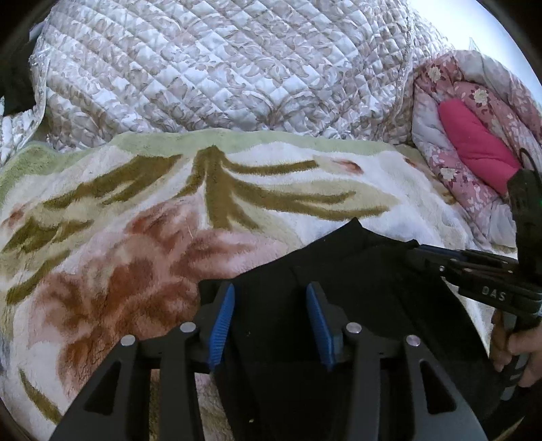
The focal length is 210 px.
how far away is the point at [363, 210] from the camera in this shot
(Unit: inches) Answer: Approximately 8.6 inches
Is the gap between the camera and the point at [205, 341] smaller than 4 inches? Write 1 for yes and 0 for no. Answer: 1
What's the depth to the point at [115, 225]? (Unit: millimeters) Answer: Approximately 168 millimeters
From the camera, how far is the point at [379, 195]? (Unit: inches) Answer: Approximately 9.3 inches
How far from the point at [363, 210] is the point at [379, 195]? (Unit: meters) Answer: Approximately 0.045 meters
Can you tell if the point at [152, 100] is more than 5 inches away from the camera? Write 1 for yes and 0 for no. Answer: 1
